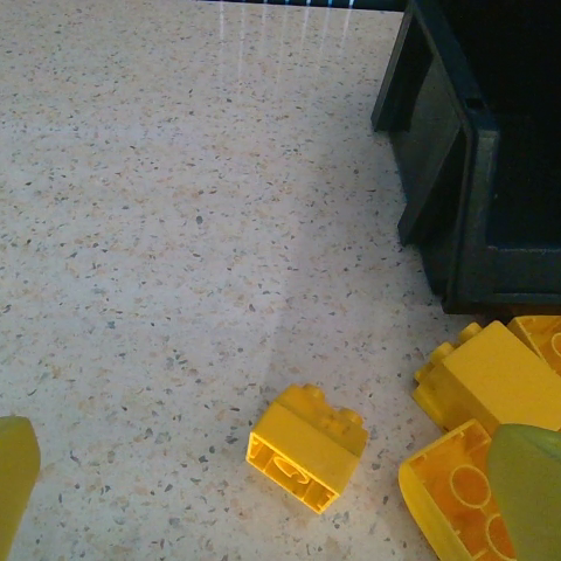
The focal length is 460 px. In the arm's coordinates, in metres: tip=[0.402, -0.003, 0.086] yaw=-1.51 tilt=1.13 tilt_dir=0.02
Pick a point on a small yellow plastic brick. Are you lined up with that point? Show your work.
Small yellow plastic brick: pixel (307, 444)
Where the gripper would land, going straight down: (242, 517)
Error right in the picture ≈ 0.017 m
Error up in the picture ≈ 0.015 m
Picture right, in the arm's axes = (cos(yaw), sin(yaw)) = (cos(-1.51), sin(-1.51)) = (0.061, -0.998)
Picture up, in the arm's axes = (-sin(yaw), cos(yaw)) = (0.998, 0.061)
Move = error right · picture right + error up · picture up = 0.017 · (0.061, -0.998) + 0.015 · (0.998, 0.061) = (0.016, -0.016) m
Target = tip + move = (0.402, -0.003) + (0.016, -0.016) = (0.418, -0.019) m
Length of the move = √(0.016² + (-0.016)²) = 0.023 m
Lined up (within 0.02 m)? 0.023 ≥ 0.02, so no
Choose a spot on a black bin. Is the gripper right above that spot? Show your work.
Black bin: pixel (503, 105)
Where the gripper would land, going straight down: (242, 517)
Error right in the picture ≈ 0.163 m
Error up in the picture ≈ 0.242 m
Picture right, in the arm's axes = (cos(yaw), sin(yaw)) = (cos(-1.51), sin(-1.51)) = (0.061, -0.998)
Picture up, in the arm's axes = (-sin(yaw), cos(yaw)) = (0.998, 0.061)
Move = error right · picture right + error up · picture up = 0.163 · (0.061, -0.998) + 0.242 · (0.998, 0.061) = (0.251, -0.148) m
Target = tip + move = (0.402, -0.003) + (0.251, -0.148) = (0.653, -0.151) m
Length of the move = √(0.251² + (-0.148)²) = 0.291 m
Lined up (within 0.02 m)? 0.291 ≥ 0.02, so no
